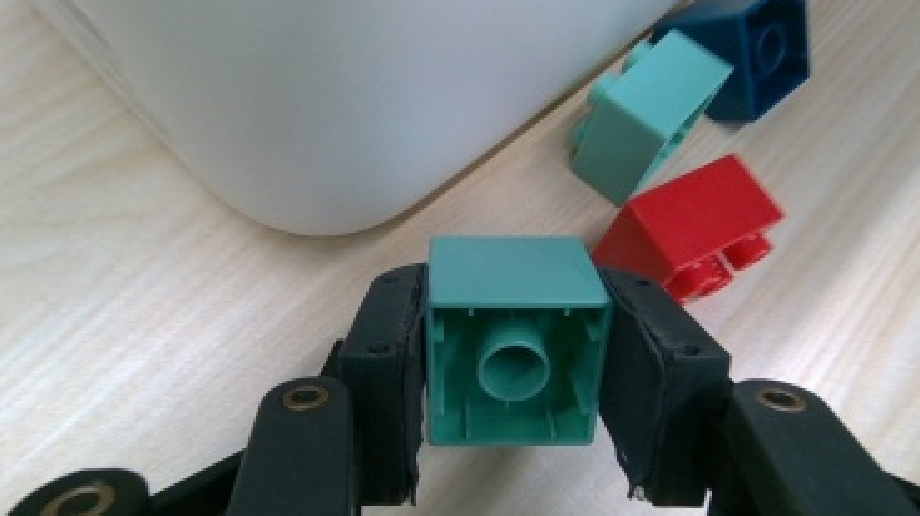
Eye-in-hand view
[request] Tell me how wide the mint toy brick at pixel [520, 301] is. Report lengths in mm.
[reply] Approx. 28 millimetres
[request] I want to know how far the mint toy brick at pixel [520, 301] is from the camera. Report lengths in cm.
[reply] Approx. 8.0 centimetres
